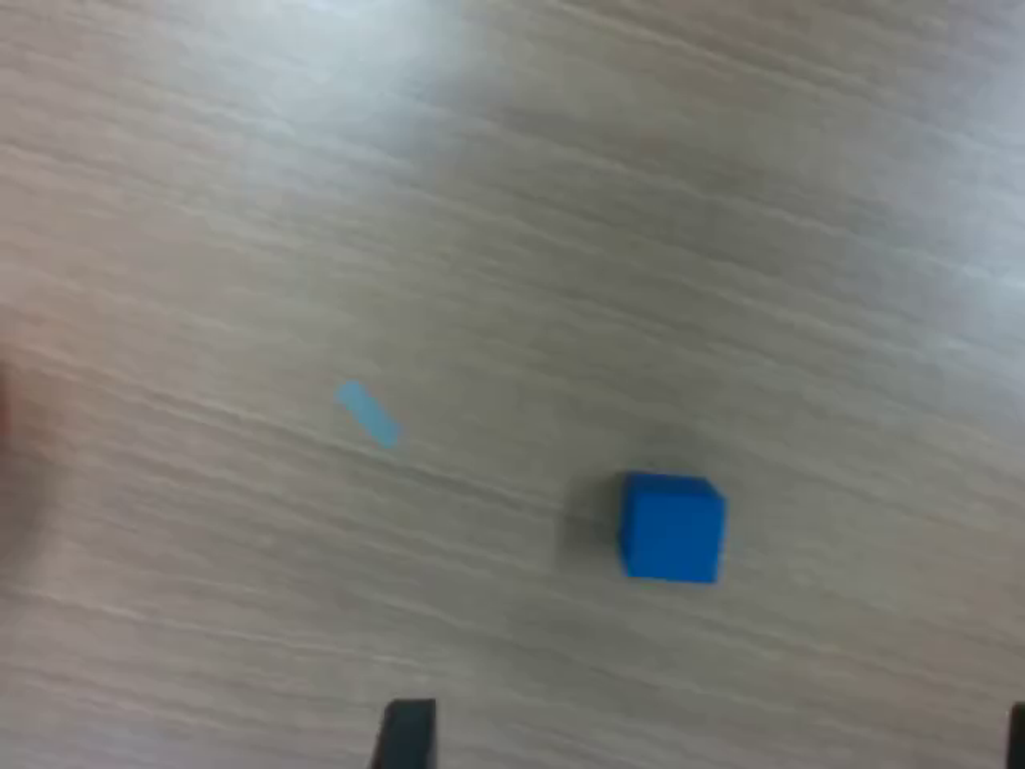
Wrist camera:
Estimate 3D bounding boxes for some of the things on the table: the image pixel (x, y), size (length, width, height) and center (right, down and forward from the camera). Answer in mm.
blue cube: [671, 527]; [28, 27, 26]; [46, 40, 290] mm

